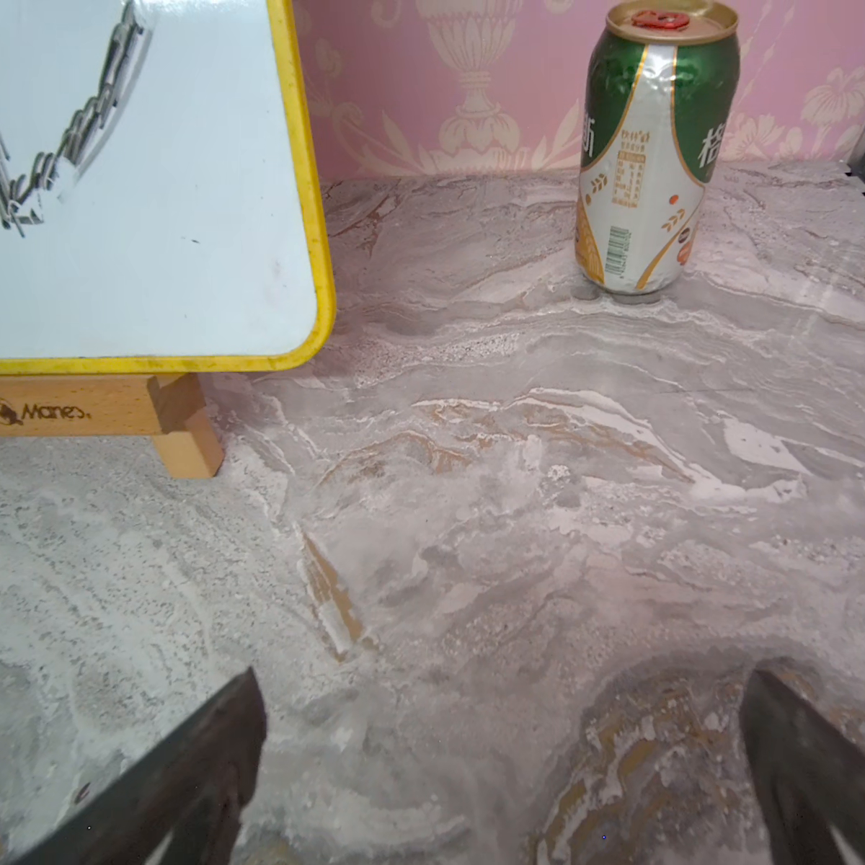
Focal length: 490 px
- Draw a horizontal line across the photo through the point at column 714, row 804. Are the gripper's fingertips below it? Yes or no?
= no
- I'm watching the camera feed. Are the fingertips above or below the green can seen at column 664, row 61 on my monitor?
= below
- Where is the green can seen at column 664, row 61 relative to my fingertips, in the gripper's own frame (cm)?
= 6.5 right, 12.2 up, 17.0 forward
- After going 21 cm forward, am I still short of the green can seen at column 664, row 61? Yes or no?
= no
